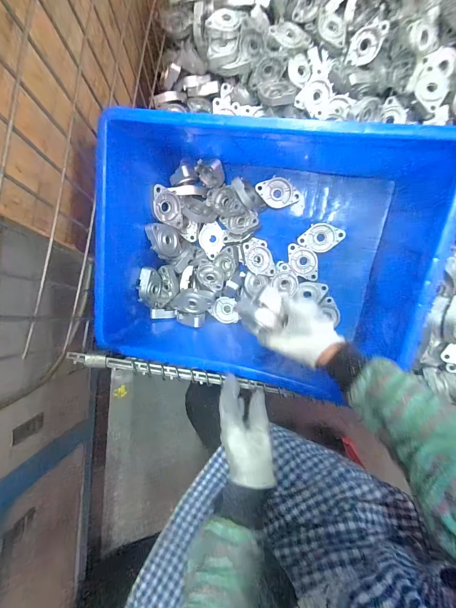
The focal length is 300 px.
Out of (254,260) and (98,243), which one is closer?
(98,243)

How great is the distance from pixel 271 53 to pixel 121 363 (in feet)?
2.480

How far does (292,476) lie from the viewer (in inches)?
16.60

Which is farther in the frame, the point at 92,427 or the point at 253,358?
the point at 92,427

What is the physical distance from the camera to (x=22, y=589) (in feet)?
1.756

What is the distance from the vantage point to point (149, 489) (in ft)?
3.083

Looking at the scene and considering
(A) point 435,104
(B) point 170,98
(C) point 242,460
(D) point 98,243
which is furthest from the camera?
(B) point 170,98

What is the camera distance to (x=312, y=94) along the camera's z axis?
681 millimetres

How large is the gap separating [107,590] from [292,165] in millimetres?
1264

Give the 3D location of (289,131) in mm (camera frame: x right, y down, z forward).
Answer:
(125, -352, 605)

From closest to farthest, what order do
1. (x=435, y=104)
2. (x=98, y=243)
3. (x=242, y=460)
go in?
(x=242, y=460), (x=98, y=243), (x=435, y=104)

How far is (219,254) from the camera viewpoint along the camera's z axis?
72.4cm

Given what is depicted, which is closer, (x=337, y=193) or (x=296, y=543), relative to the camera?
(x=296, y=543)

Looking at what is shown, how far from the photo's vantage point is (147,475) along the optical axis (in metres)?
0.935

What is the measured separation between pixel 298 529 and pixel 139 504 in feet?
2.397

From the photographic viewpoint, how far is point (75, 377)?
677 millimetres

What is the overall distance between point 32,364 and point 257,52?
0.828 metres

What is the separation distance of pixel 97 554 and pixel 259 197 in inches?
43.59

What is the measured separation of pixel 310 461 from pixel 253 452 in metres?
0.121

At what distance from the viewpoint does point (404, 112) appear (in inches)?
25.07

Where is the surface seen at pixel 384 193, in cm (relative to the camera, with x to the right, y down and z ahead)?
(32.7, -23.2, 62.2)

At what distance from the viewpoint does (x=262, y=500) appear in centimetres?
41.9

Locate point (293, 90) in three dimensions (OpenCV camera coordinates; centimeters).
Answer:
(15.0, -48.7, 67.9)
